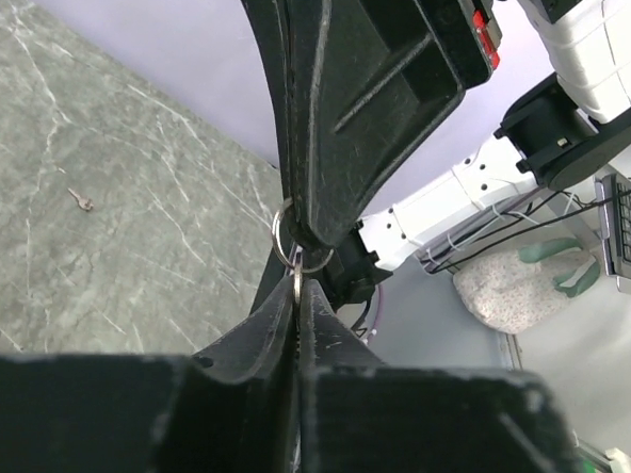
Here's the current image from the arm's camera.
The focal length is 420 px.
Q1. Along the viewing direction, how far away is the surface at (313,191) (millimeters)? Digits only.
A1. 118

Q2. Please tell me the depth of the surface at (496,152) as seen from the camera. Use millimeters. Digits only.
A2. 431

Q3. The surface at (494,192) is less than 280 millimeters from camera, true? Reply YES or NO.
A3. NO

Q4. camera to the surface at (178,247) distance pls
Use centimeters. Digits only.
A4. 53

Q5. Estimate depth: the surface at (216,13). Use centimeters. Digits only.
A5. 65

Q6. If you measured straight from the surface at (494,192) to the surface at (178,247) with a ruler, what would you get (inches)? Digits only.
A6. 15

